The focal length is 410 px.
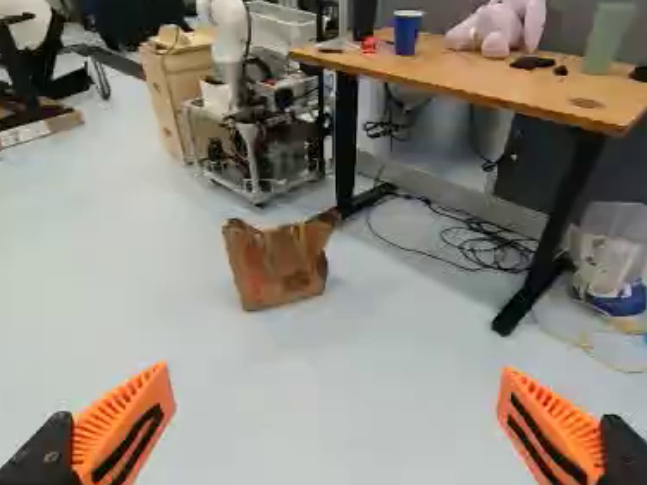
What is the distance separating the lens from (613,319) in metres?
1.32

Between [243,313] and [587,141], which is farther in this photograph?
[243,313]

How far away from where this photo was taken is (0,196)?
6.847ft

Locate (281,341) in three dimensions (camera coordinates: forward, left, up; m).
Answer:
(1.276, 0.133, -0.315)

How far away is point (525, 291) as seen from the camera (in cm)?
136.3

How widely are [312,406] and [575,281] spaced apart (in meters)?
1.03

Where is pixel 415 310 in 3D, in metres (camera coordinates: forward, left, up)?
(1.392, -0.317, -0.236)

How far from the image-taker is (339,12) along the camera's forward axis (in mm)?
2056

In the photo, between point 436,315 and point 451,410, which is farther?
point 436,315

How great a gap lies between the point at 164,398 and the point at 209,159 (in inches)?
79.86

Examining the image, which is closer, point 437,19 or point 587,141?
point 587,141

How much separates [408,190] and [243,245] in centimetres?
109.0

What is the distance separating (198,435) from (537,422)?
1.05 m

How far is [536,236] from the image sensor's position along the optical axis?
1.73 meters

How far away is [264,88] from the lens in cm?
178.9

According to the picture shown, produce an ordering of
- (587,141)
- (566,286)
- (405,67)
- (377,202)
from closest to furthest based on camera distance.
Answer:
(587,141)
(405,67)
(566,286)
(377,202)

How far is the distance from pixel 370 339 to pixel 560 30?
3.904 feet

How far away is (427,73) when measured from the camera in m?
1.22

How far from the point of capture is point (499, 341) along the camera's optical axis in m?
1.27

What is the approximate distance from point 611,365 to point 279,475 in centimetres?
102.4

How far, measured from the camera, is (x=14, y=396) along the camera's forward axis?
3.671ft

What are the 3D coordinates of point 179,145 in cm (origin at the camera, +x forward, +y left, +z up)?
(231.8, 77.4, 51.5)

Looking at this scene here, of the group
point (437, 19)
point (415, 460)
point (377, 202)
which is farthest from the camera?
point (377, 202)
